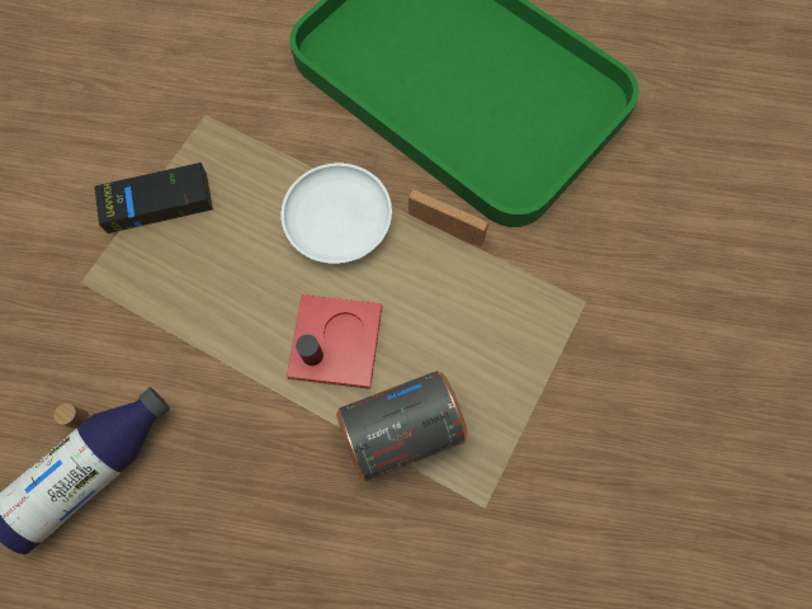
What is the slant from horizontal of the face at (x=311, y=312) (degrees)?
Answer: 0°
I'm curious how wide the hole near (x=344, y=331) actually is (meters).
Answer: 0.04 m
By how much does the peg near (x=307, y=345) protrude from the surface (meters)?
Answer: 0.04 m
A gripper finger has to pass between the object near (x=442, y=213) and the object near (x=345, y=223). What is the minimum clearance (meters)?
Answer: 0.02 m
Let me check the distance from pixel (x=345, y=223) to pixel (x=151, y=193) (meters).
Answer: 0.22 m
